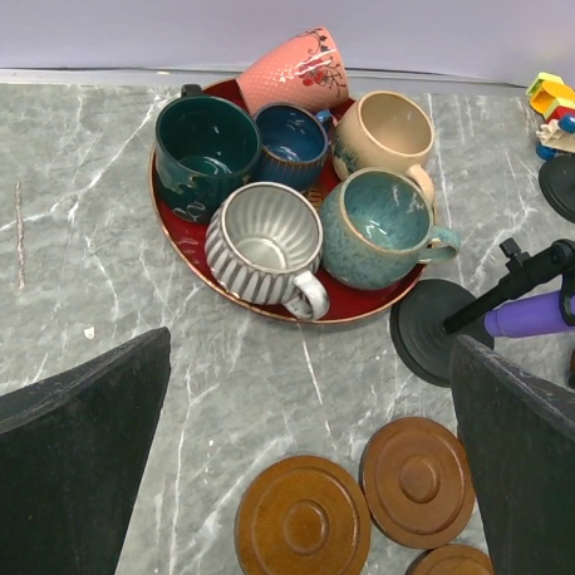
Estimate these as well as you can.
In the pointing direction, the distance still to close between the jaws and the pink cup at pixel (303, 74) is thirty-nine centimetres.
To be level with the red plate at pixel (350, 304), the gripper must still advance twenty-one centimetres.
